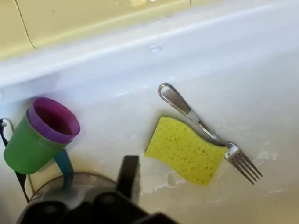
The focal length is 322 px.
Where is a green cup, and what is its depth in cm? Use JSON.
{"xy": [29, 148], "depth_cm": 44.7}
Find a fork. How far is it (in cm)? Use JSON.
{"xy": [193, 116], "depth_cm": 50.1}
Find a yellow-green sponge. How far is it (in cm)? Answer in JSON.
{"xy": [186, 151], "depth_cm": 49.7}
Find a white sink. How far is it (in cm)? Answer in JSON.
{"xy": [255, 48], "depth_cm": 47.5}
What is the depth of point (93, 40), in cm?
31.2
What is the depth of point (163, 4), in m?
0.291
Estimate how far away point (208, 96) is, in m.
0.496
